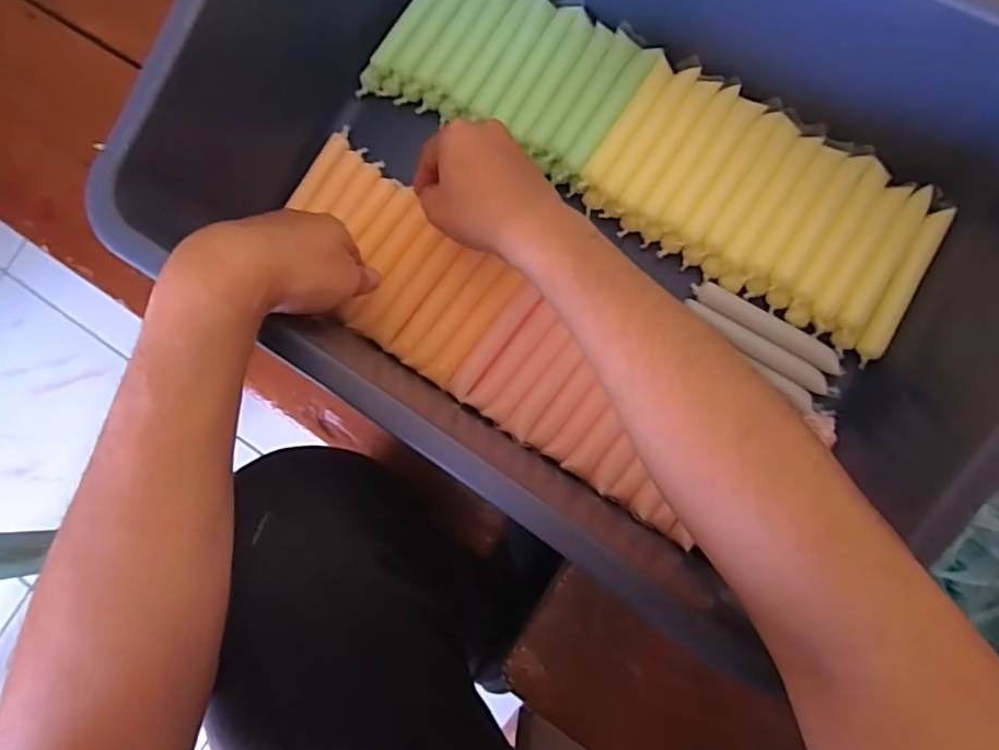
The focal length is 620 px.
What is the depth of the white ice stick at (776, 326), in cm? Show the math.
Edges: (697, 285), (842, 368)
True size ≈ 11.7 cm
Apparent size = √((842 - 697)² + (368 - 285)²) = 167 px
Depth = focal length · true size / apparent size = 620 · 11.7 / 167 = 43.4 cm
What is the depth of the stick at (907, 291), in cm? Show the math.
Edges: (947, 209), (861, 363)
True size ≈ 12.0 cm
Apparent size = √((947 - 861)² + (363 - 209)²) = 176 px
Depth = focal length · true size / apparent size = 620 · 12.0 / 176 = 42.3 cm
